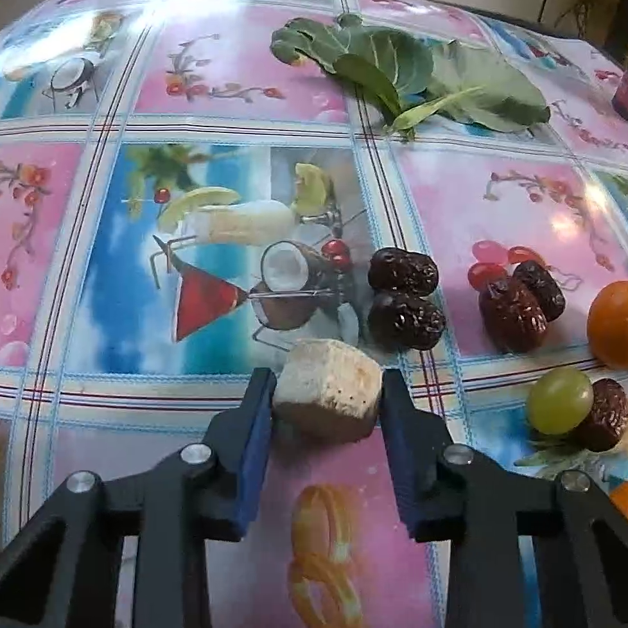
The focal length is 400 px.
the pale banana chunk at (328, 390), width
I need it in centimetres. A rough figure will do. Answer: 3 centimetres or so.
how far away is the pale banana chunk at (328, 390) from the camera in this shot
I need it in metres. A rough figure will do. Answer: Approximately 0.10 metres.
